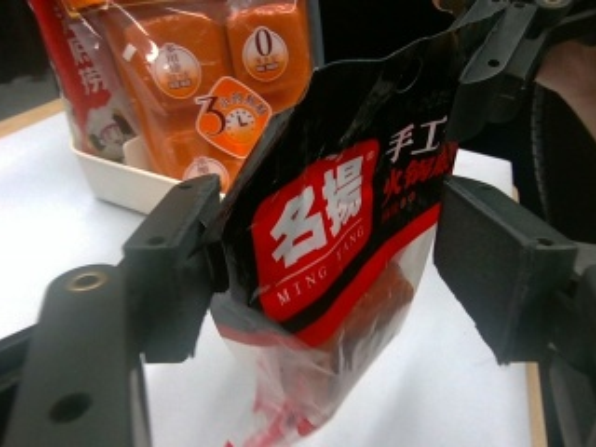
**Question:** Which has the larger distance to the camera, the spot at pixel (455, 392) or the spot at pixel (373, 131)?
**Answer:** Of the spot at pixel (455, 392) and the spot at pixel (373, 131), the one with the larger depth is the spot at pixel (455, 392).

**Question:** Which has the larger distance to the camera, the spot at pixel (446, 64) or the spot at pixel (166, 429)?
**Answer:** Of the spot at pixel (446, 64) and the spot at pixel (166, 429), the one with the larger depth is the spot at pixel (166, 429).

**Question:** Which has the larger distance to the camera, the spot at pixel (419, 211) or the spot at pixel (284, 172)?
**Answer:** Of the spot at pixel (419, 211) and the spot at pixel (284, 172), the one with the larger depth is the spot at pixel (419, 211).

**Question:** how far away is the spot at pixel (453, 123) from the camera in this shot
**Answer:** The range from the camera to the spot at pixel (453, 123) is 4.1 inches.

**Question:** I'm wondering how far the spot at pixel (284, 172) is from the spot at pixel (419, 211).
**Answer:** The straight-line distance between the spot at pixel (419, 211) and the spot at pixel (284, 172) is 2.2 inches.

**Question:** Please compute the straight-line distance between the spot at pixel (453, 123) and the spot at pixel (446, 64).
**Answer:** The estimated distance from the spot at pixel (446, 64) to the spot at pixel (453, 123) is 0.6 inches.

